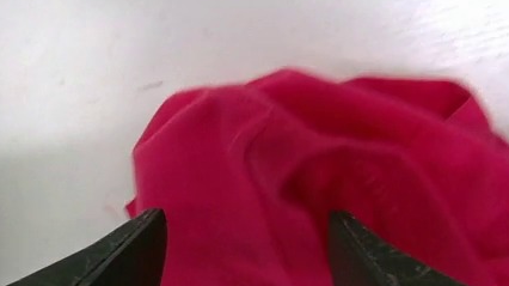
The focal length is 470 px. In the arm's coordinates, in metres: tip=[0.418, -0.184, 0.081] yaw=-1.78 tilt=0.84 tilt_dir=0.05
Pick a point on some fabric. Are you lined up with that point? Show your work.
Fabric: pixel (249, 164)
Spot straight below the gripper: (260, 208)
Offset right in the image ≈ -0.003 m
Offset up in the image ≈ 0.017 m
Image right, in the arm's axes = (cos(yaw), sin(yaw)) = (cos(-1.78), sin(-1.78)) = (-0.208, -0.978)
Image up, in the arm's axes = (-sin(yaw), cos(yaw)) = (0.978, -0.208)
Move = offset right · image right + offset up · image up = -0.003 · (-0.208, -0.978) + 0.017 · (0.978, -0.208) = (0.017, -0.001) m
Goal = tip + move = (0.418, -0.184) + (0.017, -0.001) = (0.435, -0.185) m
Distance to move = √(0.017² + (-0.001)²) = 0.017 m
Lined up (within 0.02 m)? 0.017 < 0.02, so yes
